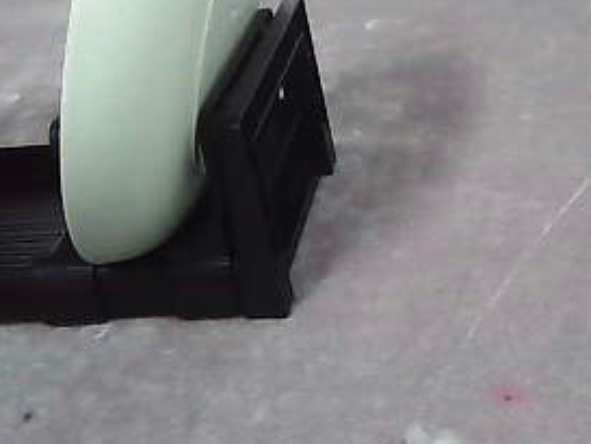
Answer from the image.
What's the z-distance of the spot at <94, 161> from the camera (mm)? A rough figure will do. Approx. 297 millimeters
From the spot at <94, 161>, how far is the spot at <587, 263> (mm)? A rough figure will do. Approx. 177 millimeters
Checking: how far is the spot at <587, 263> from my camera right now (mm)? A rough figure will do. Approx. 350 millimeters
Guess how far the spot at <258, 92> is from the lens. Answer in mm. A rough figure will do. Approx. 341 millimeters
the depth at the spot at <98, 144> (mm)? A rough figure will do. Approx. 292 millimeters
